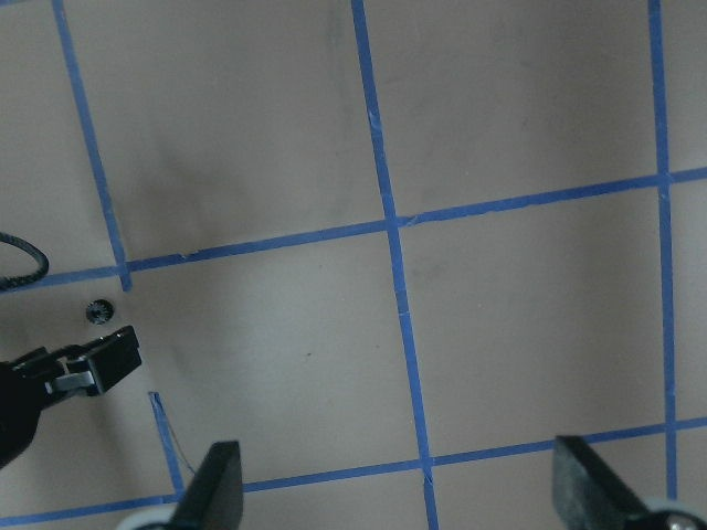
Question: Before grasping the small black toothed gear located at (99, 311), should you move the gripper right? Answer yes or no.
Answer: no

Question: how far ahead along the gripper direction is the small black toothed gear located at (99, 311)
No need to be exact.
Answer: About 31 cm along the axis.

